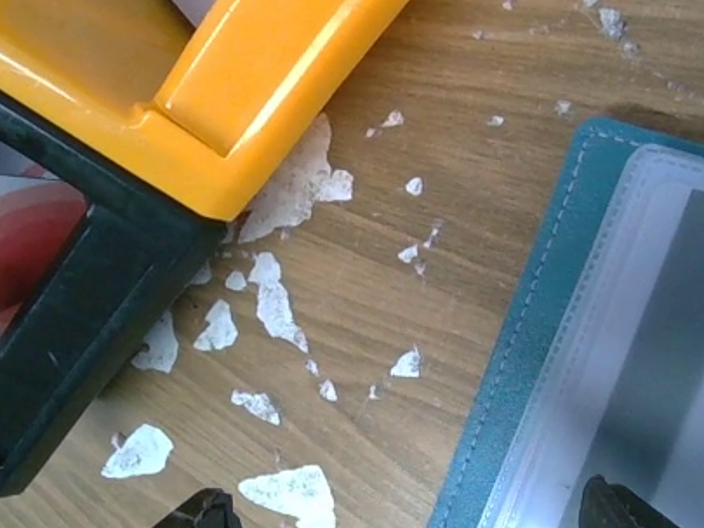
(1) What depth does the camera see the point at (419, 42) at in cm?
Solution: 16.4 centimetres.
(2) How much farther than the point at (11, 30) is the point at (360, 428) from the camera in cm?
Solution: 2.7 centimetres.
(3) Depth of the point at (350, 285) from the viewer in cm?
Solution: 17.1 centimetres.
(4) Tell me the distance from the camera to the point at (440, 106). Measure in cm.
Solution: 15.9 centimetres.
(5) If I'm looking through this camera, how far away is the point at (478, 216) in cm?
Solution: 15.1 centimetres.
